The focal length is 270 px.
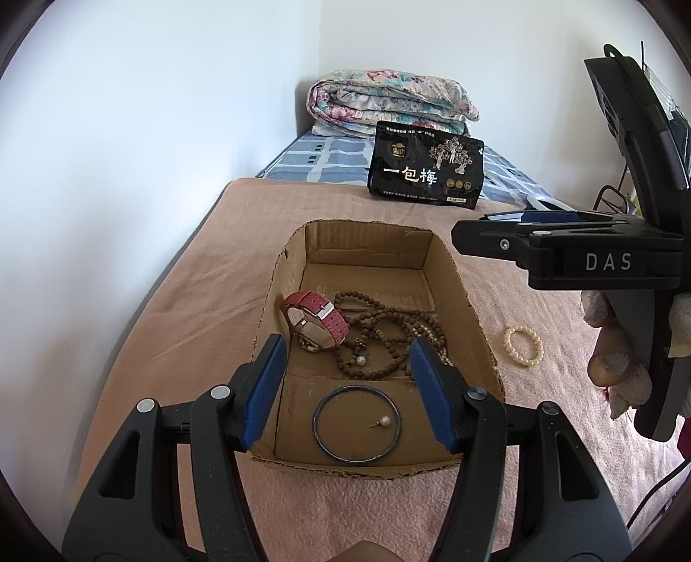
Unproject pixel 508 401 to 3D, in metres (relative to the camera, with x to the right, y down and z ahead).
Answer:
(0.158, 0.126, 0.202)

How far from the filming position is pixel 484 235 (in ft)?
0.379

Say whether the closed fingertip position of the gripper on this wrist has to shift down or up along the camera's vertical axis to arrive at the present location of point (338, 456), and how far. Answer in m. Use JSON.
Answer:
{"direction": "down", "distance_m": 0.105}

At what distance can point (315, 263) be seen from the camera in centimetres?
33.9

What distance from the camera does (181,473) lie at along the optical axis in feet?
0.456

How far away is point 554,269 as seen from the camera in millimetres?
68

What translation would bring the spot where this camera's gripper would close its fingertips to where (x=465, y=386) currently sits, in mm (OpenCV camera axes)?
(41, 4, -52)

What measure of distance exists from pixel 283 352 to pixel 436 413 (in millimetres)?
67

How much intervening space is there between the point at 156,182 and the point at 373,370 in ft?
1.201

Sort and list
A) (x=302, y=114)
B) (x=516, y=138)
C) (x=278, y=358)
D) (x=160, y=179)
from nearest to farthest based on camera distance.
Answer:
(x=278, y=358) → (x=160, y=179) → (x=302, y=114) → (x=516, y=138)

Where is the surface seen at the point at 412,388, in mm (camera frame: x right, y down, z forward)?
(58, 102, 215)

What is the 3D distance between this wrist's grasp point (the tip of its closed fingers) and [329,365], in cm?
11.4

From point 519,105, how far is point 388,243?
1.708 metres

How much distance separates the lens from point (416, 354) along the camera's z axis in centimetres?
10.6

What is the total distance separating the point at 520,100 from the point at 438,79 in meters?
0.832

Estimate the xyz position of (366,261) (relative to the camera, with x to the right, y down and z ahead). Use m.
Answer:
(0.025, -0.014, 0.340)

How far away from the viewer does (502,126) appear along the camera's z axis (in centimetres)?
129.9

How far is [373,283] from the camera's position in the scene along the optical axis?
31.8 cm

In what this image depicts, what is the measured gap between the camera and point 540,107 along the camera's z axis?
114.9cm

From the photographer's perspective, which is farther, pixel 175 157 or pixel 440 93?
pixel 440 93

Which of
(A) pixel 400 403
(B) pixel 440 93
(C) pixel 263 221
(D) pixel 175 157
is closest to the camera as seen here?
(A) pixel 400 403

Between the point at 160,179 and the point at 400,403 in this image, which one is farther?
the point at 160,179

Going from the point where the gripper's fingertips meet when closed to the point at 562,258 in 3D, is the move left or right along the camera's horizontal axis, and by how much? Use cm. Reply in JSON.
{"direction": "right", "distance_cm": 7.1}

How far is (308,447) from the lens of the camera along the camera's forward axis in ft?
0.565

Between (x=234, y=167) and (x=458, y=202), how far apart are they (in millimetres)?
487

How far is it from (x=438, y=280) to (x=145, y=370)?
1.100ft

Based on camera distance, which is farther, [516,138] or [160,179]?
[516,138]
